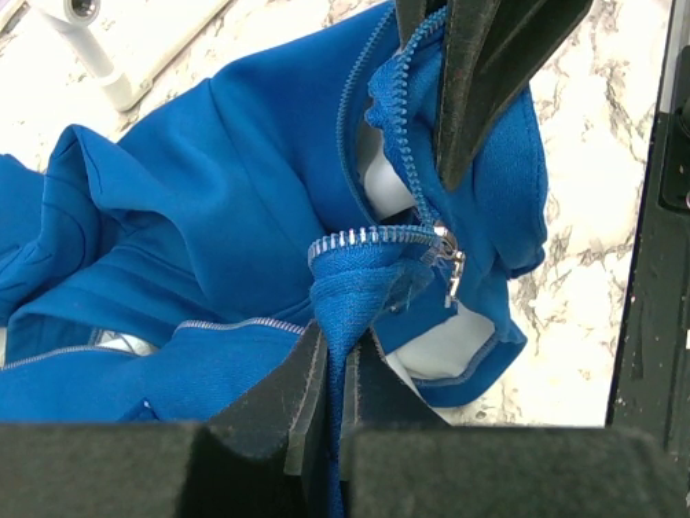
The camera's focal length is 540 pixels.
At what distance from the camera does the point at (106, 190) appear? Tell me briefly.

Roughly 34.6 centimeters from the viewpoint.

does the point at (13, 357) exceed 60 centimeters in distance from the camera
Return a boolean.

False

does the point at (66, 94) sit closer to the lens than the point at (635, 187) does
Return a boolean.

False

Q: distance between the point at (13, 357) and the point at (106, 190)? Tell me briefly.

Roughly 18.5 centimeters in a straight line.

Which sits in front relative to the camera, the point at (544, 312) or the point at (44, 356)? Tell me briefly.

Closer: the point at (44, 356)

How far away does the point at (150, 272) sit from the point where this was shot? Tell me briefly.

That's 40.9 centimeters.

